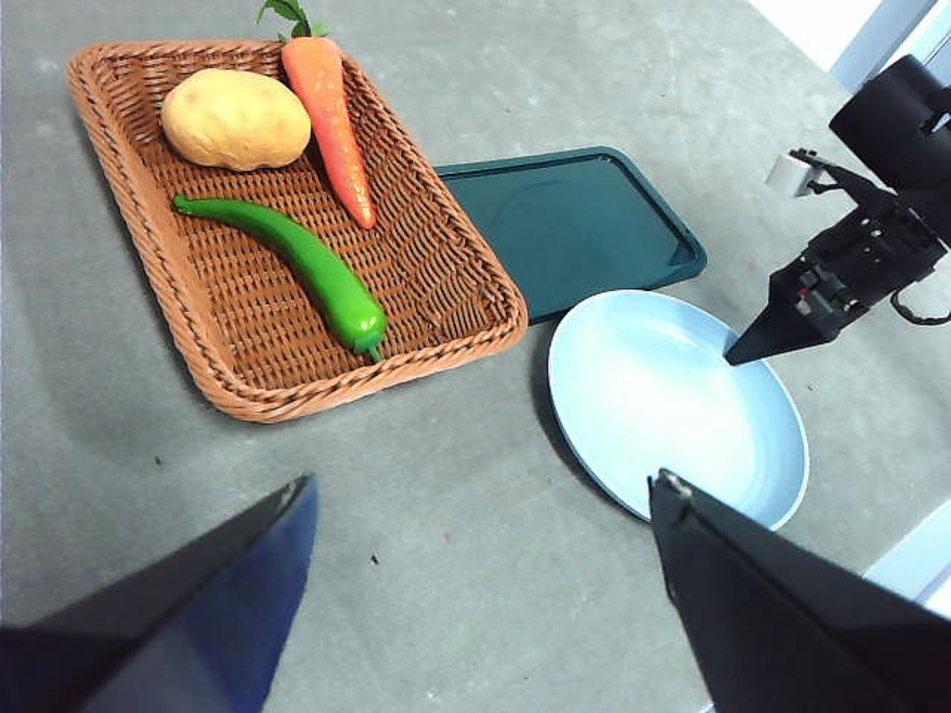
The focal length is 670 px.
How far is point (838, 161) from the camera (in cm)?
81.6
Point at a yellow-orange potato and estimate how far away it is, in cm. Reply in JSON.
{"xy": [235, 121], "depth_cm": 42.3}
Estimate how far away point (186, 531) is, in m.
0.333
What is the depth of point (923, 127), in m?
0.372
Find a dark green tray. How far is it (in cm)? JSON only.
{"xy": [572, 223], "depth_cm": 57.1}
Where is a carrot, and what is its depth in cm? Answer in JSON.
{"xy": [330, 112], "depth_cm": 46.2}
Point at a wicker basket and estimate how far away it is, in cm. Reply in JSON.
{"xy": [448, 318], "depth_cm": 43.9}
